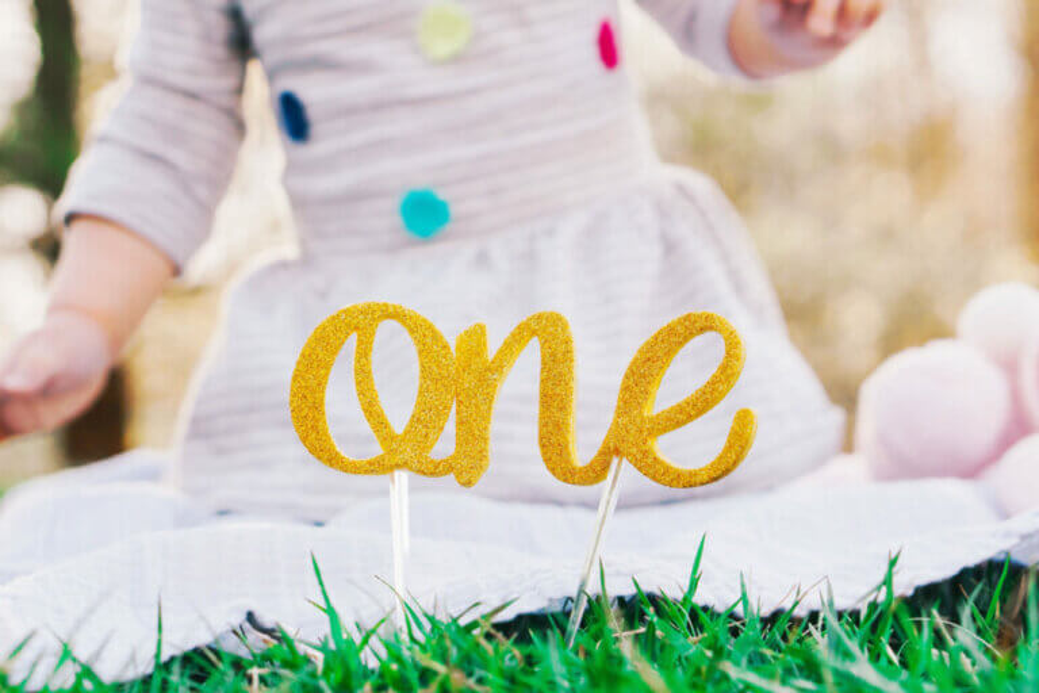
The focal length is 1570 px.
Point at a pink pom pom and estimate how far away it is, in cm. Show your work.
Position in the image: (934, 413)
Edges: (855, 439), (1009, 389)
Apparent size = sqrt((1009 - 855)**2 + (439 - 389)**2) = 162 px
Actual size ~ 7.5 cm
Depth = focal length * actual size / apparent size = 1570 * 7.5 / 162 = 72.7 cm
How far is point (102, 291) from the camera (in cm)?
81.1
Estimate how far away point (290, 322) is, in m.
0.807
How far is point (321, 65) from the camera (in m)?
0.818
